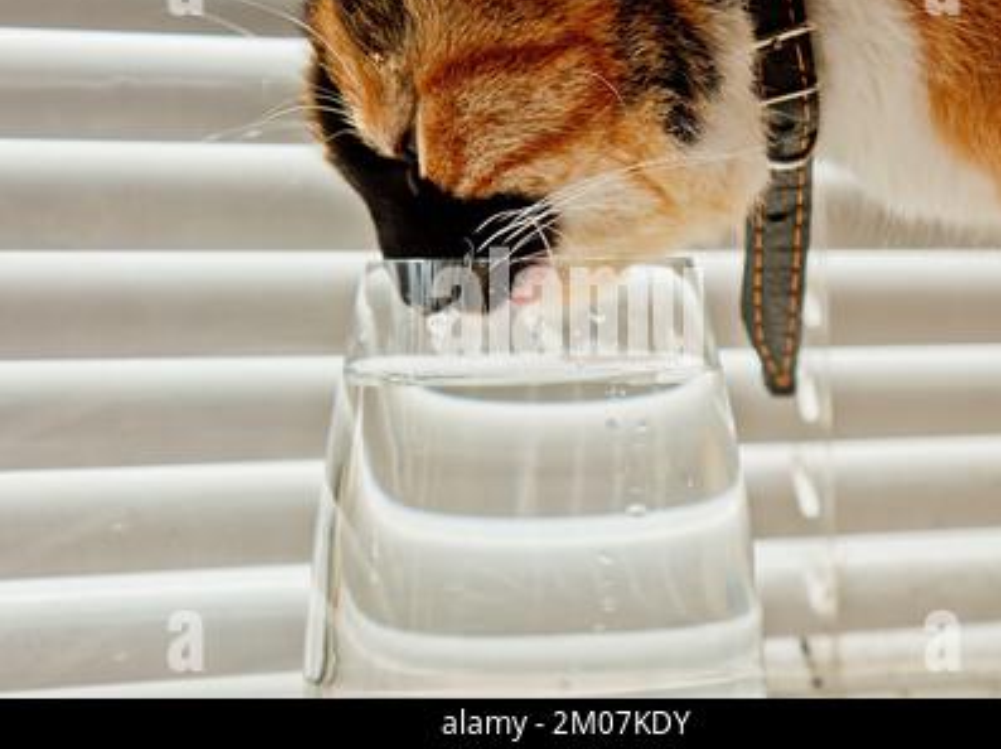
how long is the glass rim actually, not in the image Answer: 0.073 m.
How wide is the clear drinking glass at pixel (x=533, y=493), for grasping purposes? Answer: 0.088 m.
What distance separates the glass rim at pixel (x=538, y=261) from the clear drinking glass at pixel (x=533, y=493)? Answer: 0.076 m.
